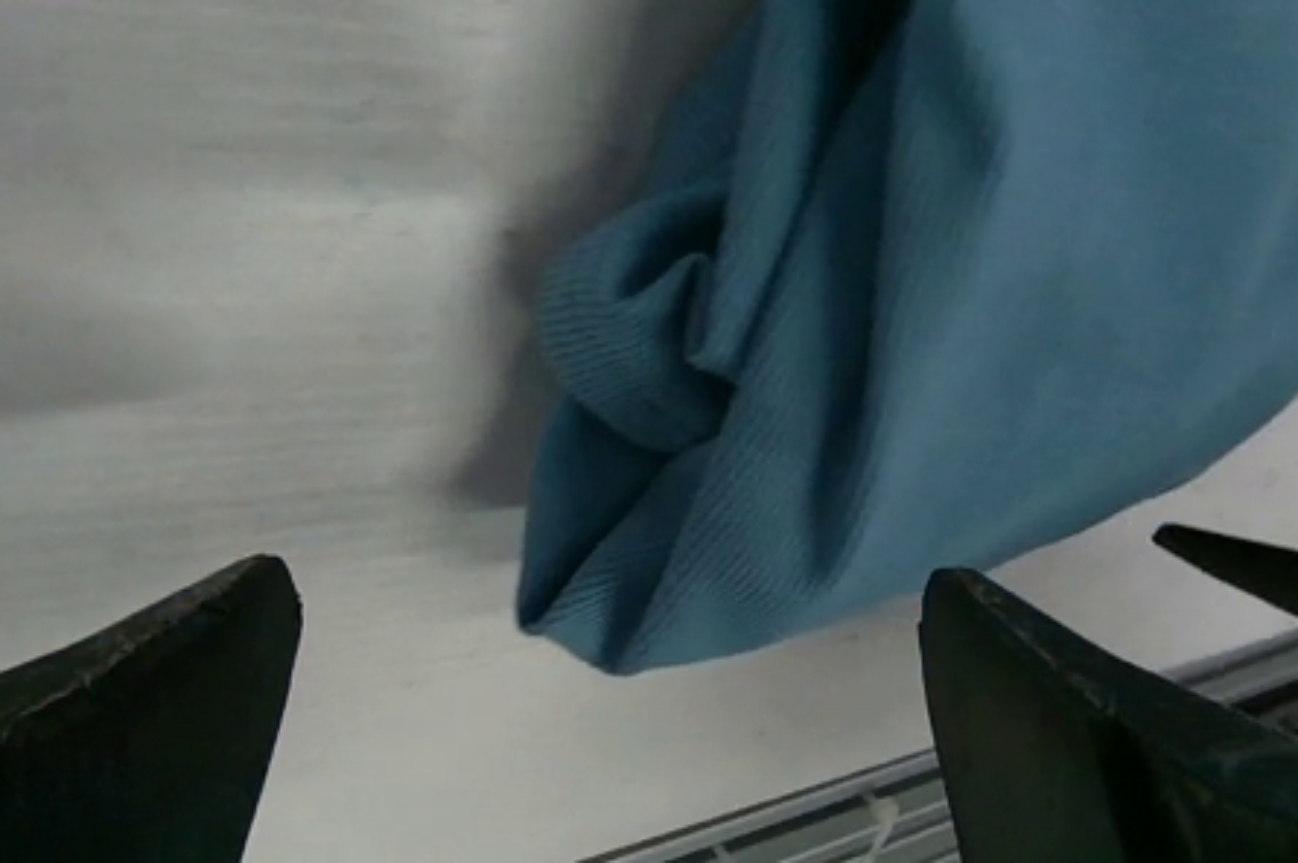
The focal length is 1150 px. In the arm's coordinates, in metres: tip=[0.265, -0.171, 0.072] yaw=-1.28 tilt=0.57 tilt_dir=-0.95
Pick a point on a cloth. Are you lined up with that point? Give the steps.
Cloth: pixel (1069, 138)
Where the gripper would land: (426, 362)
Gap right in the image ≈ 0.077 m
Gap up in the image ≈ 0.042 m
Image right, in the arm's axes = (cos(yaw), sin(yaw)) = (cos(-1.28), sin(-1.28)) = (0.287, -0.958)
Image up, in the arm's axes = (-sin(yaw), cos(yaw)) = (0.958, 0.287)
Move = gap right × image right + gap up × image up = 0.077 × (0.287, -0.958) + 0.042 × (0.958, 0.287) = (0.062, -0.062) m
Goal = tip + move = (0.265, -0.171) + (0.062, -0.062) = (0.327, -0.233) m
Length of the move = √(0.062² + (-0.062)²) = 0.088 m
Lined up (within 0.02 m)? 0.088 ≥ 0.02, so no
